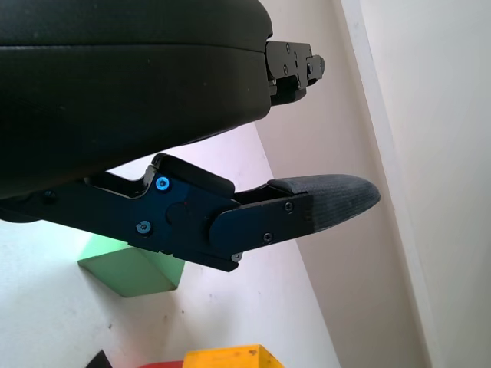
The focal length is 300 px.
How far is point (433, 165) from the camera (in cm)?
57.1
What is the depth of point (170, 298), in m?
0.242
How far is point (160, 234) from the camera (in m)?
0.084
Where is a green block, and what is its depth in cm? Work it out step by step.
Position in the image: (130, 268)
Opposite edges: (80, 257), (178, 284)
Apparent size = sqrt((178 - 80)^2 + (284 - 257)^2) = 102 px
True size: about 5.9 cm
Depth = focal length * true size / apparent size = 300 * 5.9 / 102 = 17.4 cm
